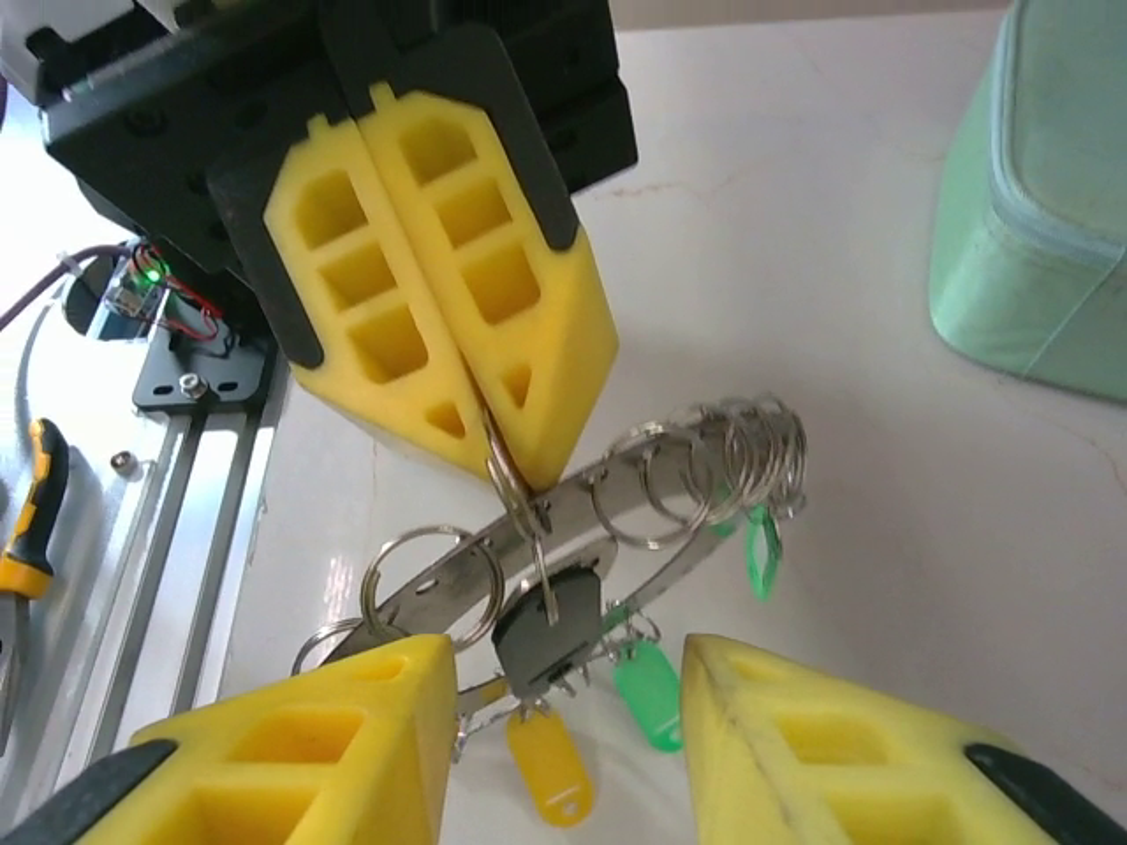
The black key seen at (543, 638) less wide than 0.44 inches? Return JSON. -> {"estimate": false}
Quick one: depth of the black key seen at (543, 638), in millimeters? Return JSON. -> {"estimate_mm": 120}
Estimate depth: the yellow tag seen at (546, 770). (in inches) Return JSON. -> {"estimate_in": 10.1}
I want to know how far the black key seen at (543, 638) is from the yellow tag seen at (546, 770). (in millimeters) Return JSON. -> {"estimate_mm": 166}
